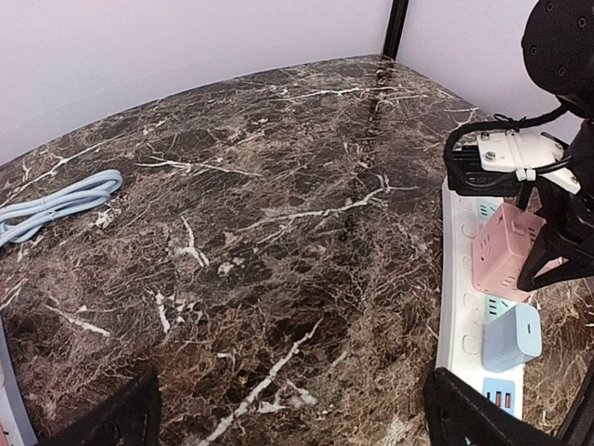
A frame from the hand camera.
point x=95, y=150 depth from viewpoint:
0.397 m
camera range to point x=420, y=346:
0.245 m
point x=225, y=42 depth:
0.522 m
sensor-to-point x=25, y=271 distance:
0.262 m
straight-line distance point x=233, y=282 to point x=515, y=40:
0.714 m
